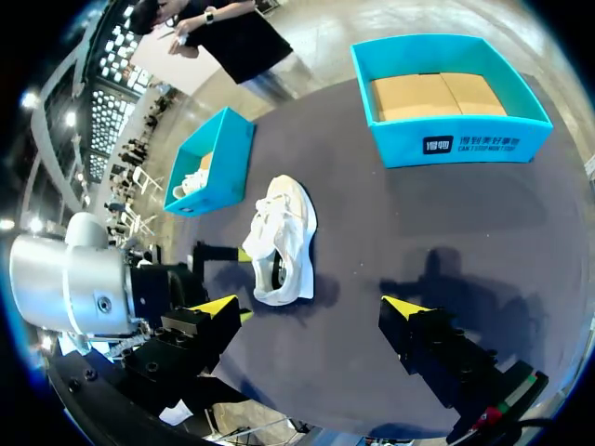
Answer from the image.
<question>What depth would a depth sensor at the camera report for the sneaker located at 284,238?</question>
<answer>about 35.4 cm</answer>
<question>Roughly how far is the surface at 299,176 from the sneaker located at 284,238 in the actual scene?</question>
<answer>about 19.4 cm</answer>
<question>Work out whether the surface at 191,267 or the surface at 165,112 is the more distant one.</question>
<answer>the surface at 165,112</answer>
